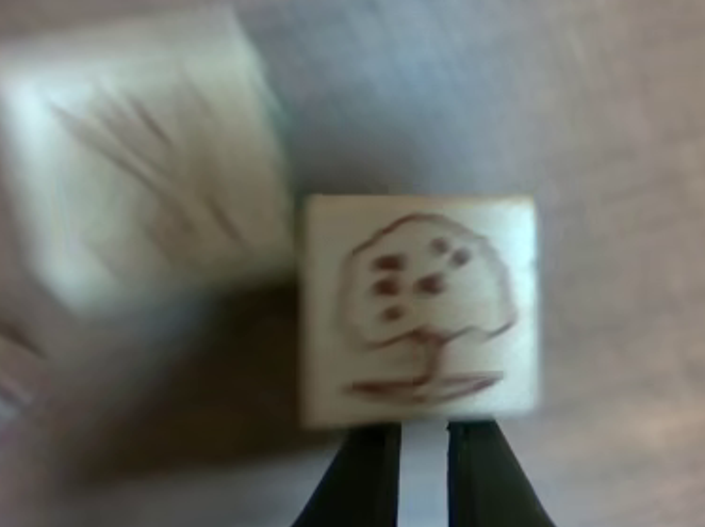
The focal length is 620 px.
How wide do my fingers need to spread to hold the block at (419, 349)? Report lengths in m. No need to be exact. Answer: It's about 0.03 m across.
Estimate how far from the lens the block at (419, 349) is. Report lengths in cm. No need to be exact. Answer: Maybe 8 cm.
